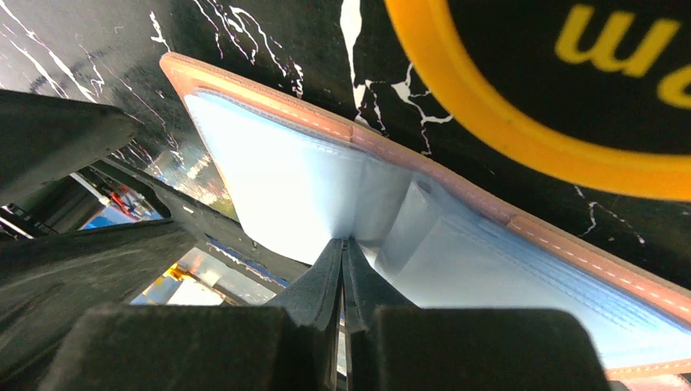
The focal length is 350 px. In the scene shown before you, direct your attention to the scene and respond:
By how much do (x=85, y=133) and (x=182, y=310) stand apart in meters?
0.125

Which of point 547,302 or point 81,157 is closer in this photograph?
point 547,302

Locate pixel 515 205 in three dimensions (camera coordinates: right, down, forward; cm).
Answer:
(4.0, 0.2, 8.4)

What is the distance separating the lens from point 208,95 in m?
0.101

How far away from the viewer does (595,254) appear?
0.075 meters

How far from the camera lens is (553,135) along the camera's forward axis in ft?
0.132

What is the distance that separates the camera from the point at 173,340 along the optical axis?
31 mm

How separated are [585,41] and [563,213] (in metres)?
0.056

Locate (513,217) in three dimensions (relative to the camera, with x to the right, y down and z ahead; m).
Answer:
(0.038, 0.004, 0.079)

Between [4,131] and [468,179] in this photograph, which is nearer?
[468,179]

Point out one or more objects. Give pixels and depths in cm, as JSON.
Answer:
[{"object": "yellow round tape measure", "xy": [562, 90], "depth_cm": 3.6}]

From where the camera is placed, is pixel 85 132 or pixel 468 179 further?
pixel 85 132

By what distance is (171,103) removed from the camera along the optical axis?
13.6cm

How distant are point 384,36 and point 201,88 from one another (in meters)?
0.060

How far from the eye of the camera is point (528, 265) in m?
0.084

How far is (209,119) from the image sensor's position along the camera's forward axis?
0.106 metres

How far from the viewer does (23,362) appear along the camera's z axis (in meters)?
0.093
